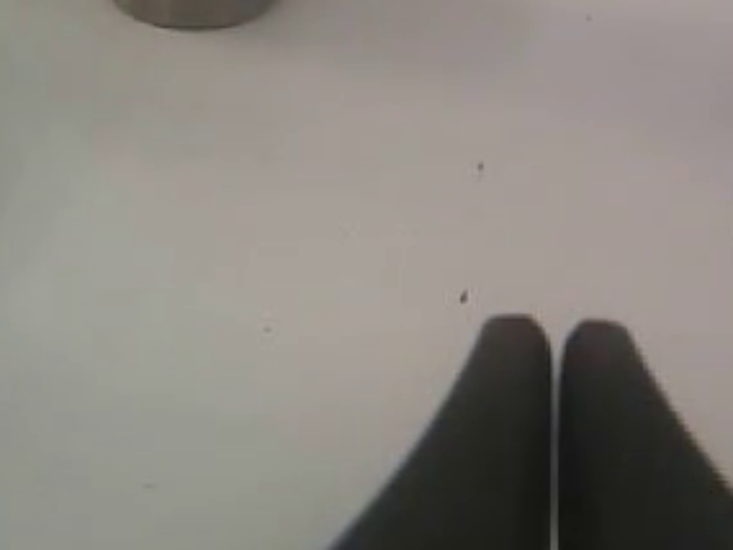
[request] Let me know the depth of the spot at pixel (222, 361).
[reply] Around 0.338 m.
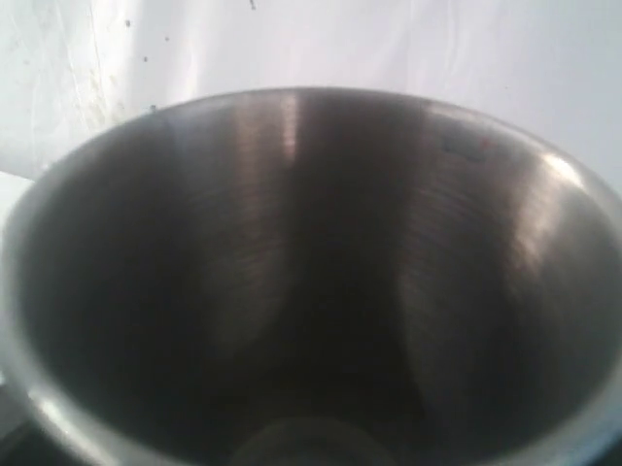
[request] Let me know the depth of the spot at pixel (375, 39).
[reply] Around 0.472 m.
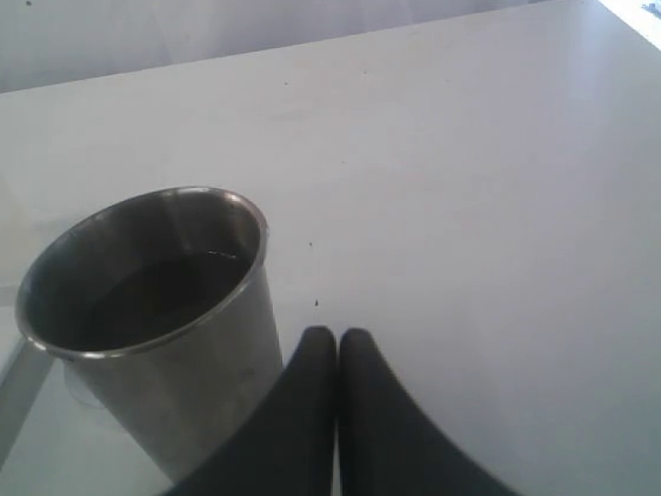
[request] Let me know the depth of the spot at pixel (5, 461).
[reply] Around 0.318 m.
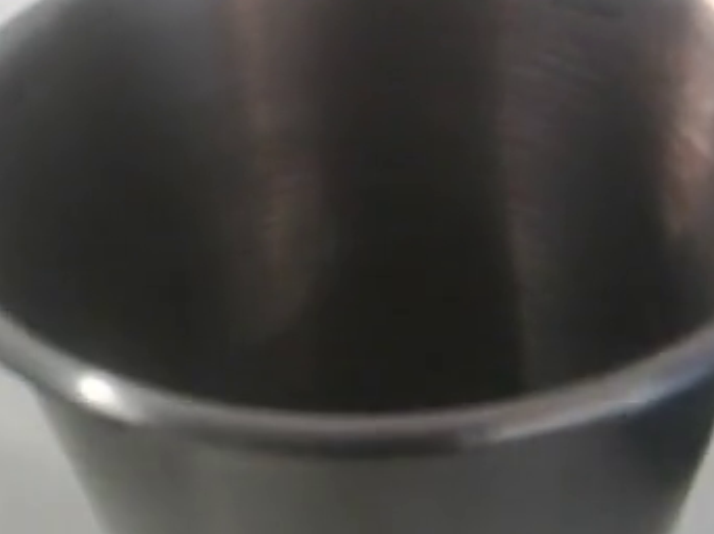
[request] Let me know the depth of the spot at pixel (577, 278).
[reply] Around 0.150 m.
